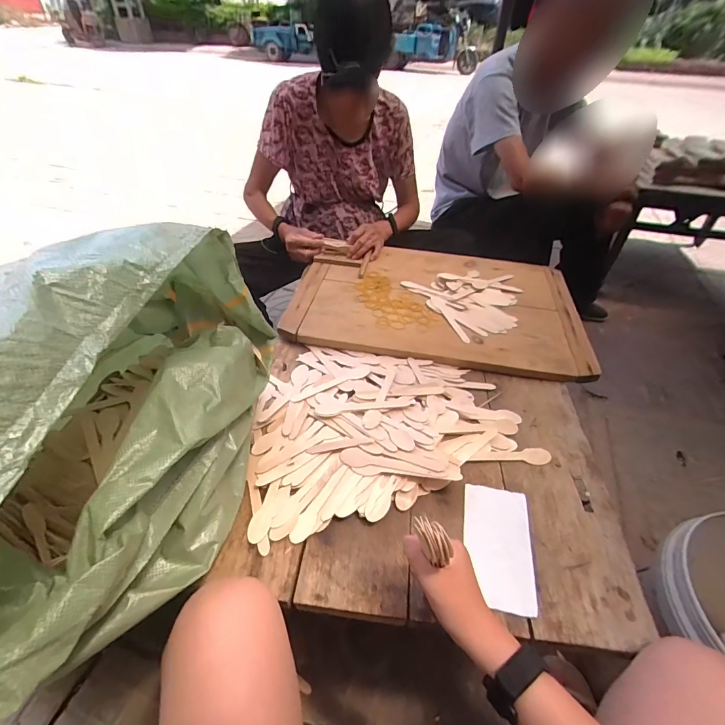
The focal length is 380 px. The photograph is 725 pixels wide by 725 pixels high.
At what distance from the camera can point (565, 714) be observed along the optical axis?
12.10 inches

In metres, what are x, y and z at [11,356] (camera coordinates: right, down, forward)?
(-0.227, -0.004, 0.246)

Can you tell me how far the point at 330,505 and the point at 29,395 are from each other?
361 millimetres

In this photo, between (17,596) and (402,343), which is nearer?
(17,596)

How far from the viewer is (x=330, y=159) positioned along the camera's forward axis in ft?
3.58

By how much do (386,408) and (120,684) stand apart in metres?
0.68

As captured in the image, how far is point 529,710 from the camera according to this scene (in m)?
0.32

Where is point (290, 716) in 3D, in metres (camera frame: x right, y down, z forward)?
(-0.068, 0.335, 0.360)

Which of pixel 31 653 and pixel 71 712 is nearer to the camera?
pixel 31 653

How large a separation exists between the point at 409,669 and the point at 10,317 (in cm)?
80.3

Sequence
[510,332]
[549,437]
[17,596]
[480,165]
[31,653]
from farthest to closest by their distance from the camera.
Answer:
[480,165] → [510,332] → [549,437] → [17,596] → [31,653]

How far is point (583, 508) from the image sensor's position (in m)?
0.53

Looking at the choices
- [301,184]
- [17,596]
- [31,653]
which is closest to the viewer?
[31,653]

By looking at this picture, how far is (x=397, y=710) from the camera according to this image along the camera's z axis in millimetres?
660

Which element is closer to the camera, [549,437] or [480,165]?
[549,437]

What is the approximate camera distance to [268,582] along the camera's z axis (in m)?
0.46

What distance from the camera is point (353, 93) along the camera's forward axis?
858 mm

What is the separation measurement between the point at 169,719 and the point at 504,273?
1.02 metres

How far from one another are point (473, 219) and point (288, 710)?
150.8cm

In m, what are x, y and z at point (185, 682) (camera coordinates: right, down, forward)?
(-0.158, 0.284, 0.339)

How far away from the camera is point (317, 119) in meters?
1.03

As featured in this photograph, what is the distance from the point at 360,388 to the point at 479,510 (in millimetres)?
273

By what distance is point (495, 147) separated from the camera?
1213 millimetres
